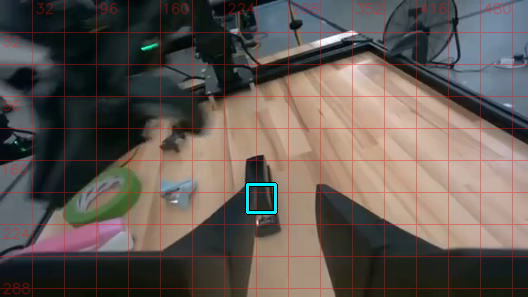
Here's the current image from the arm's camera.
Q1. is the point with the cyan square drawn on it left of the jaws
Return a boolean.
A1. True

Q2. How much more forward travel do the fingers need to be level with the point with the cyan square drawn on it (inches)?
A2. 7.2in.

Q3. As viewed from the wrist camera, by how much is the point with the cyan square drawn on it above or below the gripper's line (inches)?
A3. 4.3in down.

